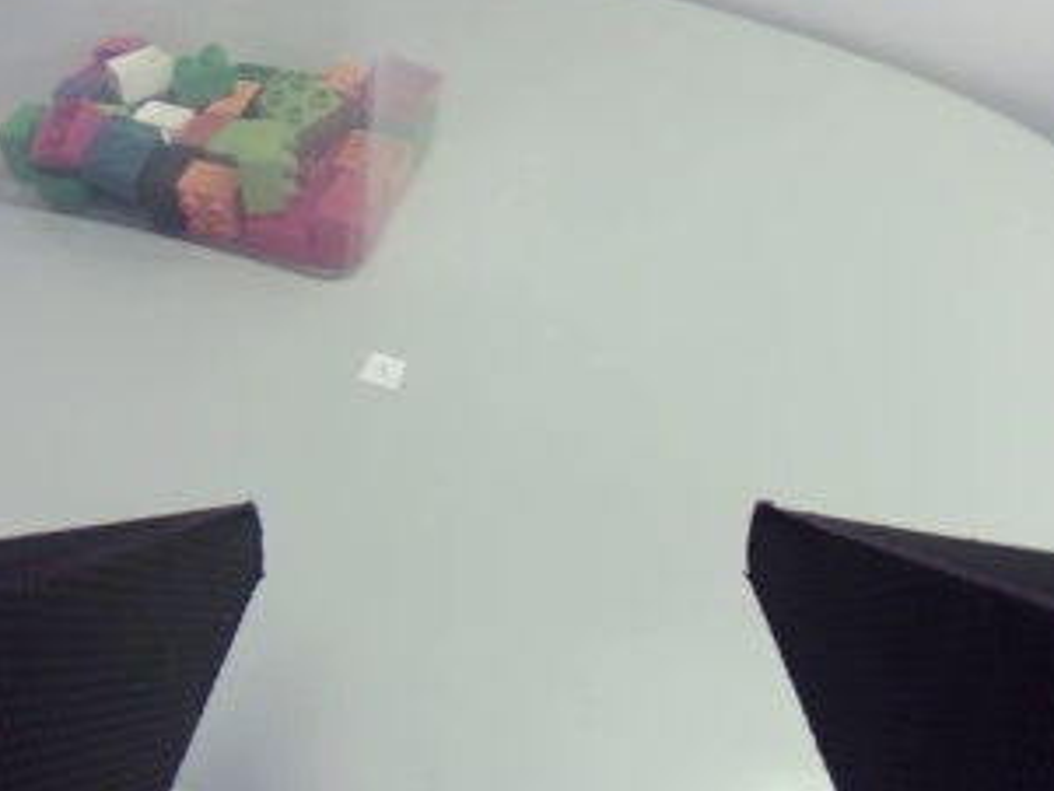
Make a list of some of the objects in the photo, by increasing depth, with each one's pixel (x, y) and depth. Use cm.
1. colorful toy block: [204, 78]; 28.2 cm
2. colorful toy block: [145, 71]; 28.5 cm
3. colorful toy block: [264, 152]; 30.8 cm
4. colorful toy block: [61, 141]; 33.0 cm
5. colorful toy block: [162, 169]; 33.0 cm
6. colorful toy block: [113, 162]; 33.5 cm
7. colorful toy block: [208, 194]; 33.7 cm

